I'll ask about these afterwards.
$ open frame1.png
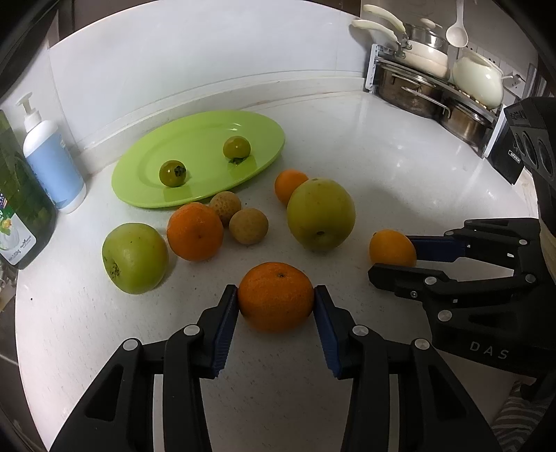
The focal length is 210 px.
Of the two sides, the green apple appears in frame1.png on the left.
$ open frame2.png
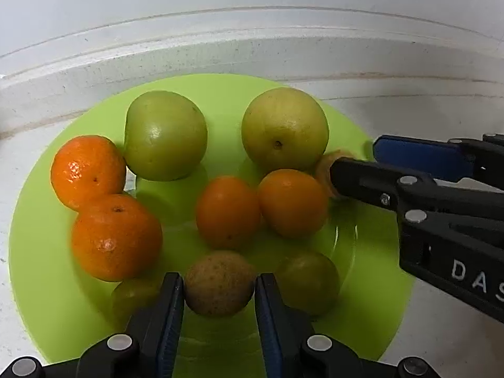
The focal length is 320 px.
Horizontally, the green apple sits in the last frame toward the left.
